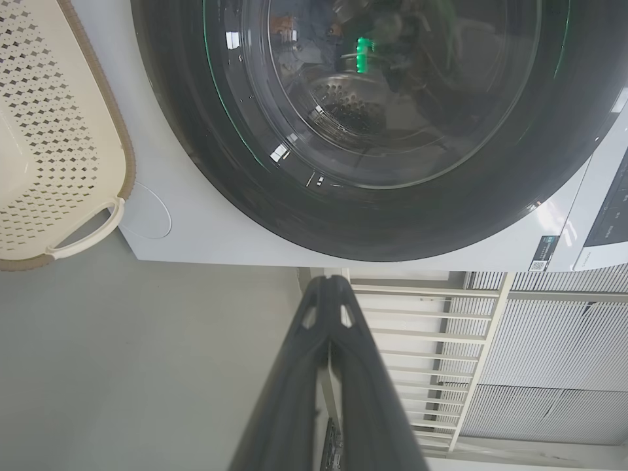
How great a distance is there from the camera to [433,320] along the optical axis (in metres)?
1.79

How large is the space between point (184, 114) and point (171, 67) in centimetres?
4.8

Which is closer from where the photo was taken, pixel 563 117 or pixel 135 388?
pixel 563 117

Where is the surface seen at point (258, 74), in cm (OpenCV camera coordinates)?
(-6.4, -18.6, 36.7)

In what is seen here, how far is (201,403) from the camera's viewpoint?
2.622 ft

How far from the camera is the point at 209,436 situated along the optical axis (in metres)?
0.82

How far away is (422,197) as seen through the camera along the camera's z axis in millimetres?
370

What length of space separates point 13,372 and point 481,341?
192.2 centimetres

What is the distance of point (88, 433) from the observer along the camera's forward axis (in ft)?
1.63

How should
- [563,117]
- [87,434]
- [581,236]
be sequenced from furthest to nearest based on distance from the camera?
[87,434]
[581,236]
[563,117]

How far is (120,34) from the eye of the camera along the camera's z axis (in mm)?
344

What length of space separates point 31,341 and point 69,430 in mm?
151

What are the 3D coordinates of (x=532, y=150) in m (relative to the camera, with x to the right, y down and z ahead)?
(0.224, -0.087, 0.306)

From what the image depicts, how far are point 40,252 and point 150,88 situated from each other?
0.693 feet

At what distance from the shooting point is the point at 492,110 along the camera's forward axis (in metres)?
0.32

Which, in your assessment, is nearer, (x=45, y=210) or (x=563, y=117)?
(x=563, y=117)

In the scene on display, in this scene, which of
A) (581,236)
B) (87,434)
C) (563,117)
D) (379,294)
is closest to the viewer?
(563,117)

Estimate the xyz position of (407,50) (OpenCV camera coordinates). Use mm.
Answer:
(106, -210, 346)

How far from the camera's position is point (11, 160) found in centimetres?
40.2

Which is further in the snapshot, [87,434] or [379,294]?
[379,294]

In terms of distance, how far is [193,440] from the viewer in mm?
763

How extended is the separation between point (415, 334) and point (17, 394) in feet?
5.84

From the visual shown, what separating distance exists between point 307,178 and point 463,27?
0.23 meters
